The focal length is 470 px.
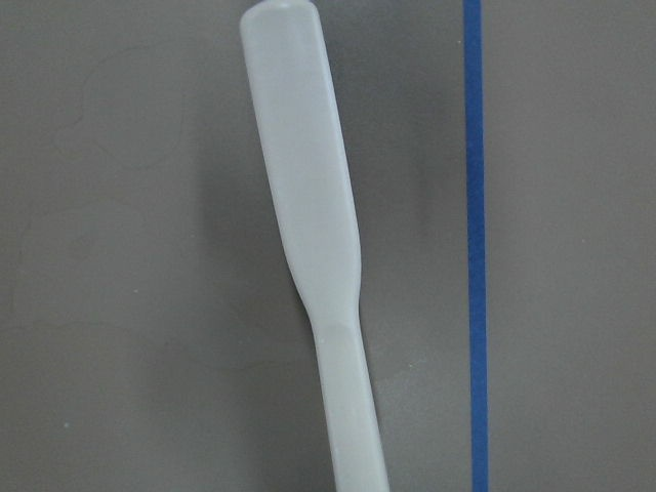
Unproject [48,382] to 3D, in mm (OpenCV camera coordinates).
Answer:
(-176, 87, 297)

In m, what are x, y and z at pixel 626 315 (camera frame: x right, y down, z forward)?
(0.177, 0.042, 0.282)

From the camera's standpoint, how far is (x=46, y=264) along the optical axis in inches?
11.40

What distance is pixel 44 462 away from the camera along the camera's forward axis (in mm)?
302

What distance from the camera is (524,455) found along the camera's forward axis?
0.292 metres

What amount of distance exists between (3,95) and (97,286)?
0.126 meters

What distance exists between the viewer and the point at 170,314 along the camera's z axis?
29.0 centimetres

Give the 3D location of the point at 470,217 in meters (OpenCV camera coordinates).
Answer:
(0.083, -0.016, 0.279)

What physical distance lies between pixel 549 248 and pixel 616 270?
4.2 centimetres

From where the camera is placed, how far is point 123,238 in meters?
0.286

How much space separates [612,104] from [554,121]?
1.35 inches

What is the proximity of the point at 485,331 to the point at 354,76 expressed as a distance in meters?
0.170

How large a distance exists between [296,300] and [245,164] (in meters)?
0.087

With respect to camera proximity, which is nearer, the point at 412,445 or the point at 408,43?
the point at 408,43

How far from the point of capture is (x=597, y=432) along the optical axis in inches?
11.38

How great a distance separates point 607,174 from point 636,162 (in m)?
0.018

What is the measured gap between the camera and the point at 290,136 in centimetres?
23.1

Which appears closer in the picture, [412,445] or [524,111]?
[524,111]

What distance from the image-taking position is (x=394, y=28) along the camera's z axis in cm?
27.0

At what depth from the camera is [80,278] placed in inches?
11.40
